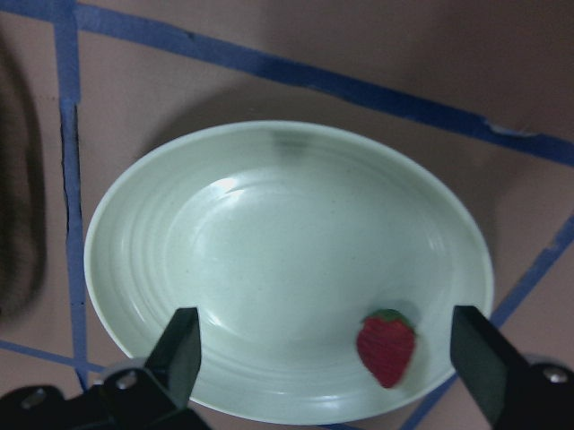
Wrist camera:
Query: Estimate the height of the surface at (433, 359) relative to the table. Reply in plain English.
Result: It's 1.8 centimetres up.
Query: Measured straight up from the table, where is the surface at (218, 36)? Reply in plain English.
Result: It's 0.0 centimetres up.
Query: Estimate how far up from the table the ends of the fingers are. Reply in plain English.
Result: The tips are 5.9 centimetres up.
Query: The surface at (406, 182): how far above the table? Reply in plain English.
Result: It's 1.6 centimetres up.
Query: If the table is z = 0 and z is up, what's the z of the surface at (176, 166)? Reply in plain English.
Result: It's 1.7 centimetres up.
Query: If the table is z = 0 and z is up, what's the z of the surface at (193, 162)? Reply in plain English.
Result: Its height is 1.6 centimetres.
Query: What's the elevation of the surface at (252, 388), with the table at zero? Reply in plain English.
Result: It's 1.6 centimetres up.
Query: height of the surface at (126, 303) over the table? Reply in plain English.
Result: It's 1.8 centimetres up.
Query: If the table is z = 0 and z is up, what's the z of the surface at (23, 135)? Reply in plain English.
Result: It's 0.0 centimetres up.
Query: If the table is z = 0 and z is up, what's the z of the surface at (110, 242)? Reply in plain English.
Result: It's 1.8 centimetres up.
